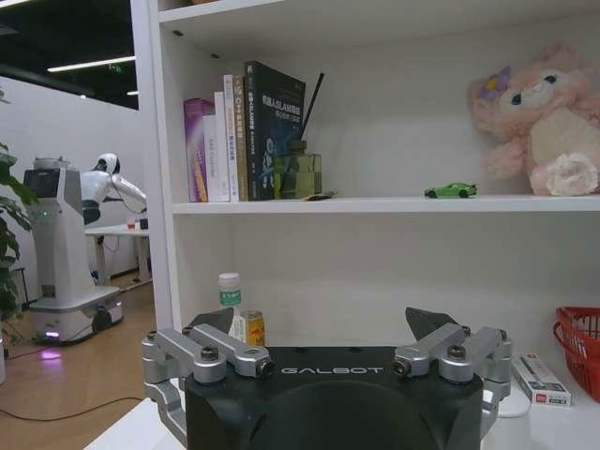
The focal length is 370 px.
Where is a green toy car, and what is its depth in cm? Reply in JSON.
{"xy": [455, 189], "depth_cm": 59.7}
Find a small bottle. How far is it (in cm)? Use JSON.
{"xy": [230, 292], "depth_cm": 71.3}
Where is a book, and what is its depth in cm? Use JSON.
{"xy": [274, 94], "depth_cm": 73.2}
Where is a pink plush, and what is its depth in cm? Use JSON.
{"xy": [538, 107], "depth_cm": 62.3}
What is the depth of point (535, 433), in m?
0.541
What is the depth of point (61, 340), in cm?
264.1
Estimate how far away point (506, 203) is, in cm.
53.5
